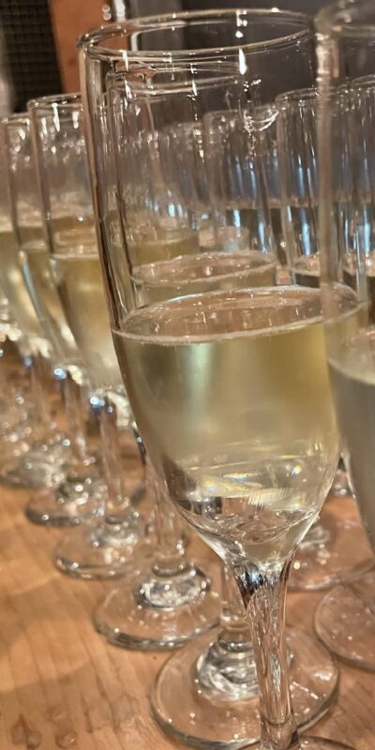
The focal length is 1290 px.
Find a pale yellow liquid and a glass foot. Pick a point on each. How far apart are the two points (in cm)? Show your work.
Pale yellow liquid: at (235, 412), depth ≈ 32.4 cm
Glass foot: at (237, 692), depth ≈ 41.8 cm
Offset in the image plane ≈ 9.3 cm
Depth offset = 41.8 − 32.4 = 9.4 cm
Total distance = √(offset in the image plane² + depth offset²) = √(9.3² + 9.4²) = 13.2 cm
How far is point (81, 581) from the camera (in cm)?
50.3
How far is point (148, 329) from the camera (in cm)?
33.9
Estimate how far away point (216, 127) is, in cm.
36.3
